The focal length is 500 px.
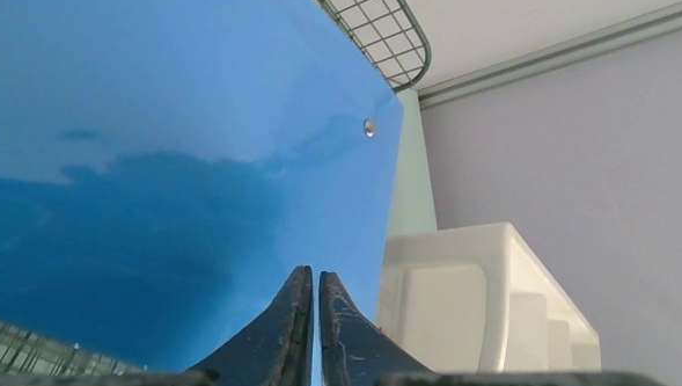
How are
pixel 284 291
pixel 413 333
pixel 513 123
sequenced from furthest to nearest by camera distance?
pixel 513 123 > pixel 413 333 > pixel 284 291

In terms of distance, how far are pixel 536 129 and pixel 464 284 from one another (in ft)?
1.923

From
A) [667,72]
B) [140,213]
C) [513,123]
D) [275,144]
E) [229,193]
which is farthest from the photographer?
[513,123]

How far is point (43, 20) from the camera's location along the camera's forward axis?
5.02 inches

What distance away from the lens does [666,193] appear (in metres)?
0.697

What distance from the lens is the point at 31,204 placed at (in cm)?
11.7

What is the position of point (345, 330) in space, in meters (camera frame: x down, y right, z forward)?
(0.026, 0.001, 0.093)

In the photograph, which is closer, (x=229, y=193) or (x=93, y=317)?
(x=93, y=317)

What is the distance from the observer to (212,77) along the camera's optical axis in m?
0.167

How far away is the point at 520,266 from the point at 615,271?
505 mm

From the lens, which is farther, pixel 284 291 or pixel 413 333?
pixel 413 333

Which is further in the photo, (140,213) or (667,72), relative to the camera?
(667,72)

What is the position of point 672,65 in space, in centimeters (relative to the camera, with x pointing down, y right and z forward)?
(-17.1, 44.7, 69.9)

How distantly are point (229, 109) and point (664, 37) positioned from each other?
739 millimetres

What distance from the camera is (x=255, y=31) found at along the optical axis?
0.187 meters

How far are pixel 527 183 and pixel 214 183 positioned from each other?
720mm

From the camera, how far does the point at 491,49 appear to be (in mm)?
739

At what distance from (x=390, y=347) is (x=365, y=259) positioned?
5.04 inches

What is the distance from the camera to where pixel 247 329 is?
0.095 meters

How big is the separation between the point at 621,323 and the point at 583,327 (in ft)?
1.265

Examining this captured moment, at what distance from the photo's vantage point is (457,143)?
863 millimetres

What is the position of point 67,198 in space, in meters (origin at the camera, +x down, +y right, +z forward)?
(0.001, -0.070, 0.124)

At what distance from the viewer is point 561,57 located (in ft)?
2.481
